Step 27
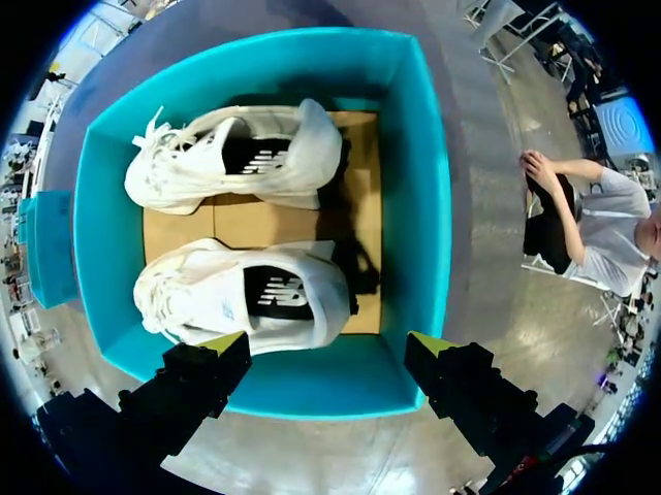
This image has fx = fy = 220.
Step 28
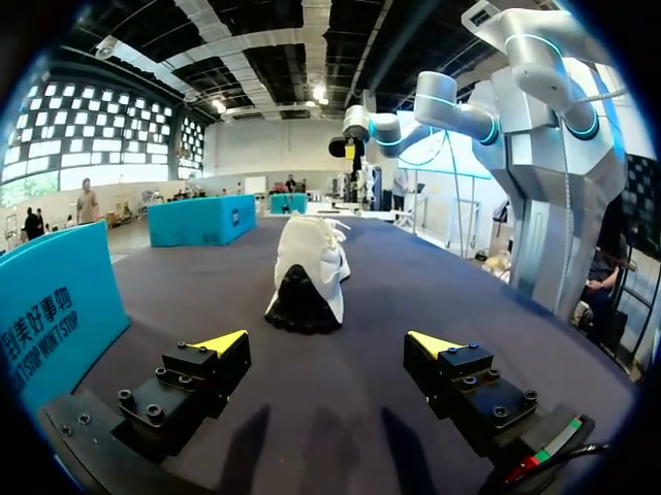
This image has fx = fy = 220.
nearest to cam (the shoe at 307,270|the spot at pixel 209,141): shoe at 307,270
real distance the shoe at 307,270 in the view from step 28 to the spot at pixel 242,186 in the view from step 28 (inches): 274.3
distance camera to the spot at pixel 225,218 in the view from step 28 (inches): 22.8
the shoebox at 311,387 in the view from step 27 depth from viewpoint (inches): 6.5
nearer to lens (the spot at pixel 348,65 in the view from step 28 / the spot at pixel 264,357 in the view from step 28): spot at pixel 264,357 in the view from step 28
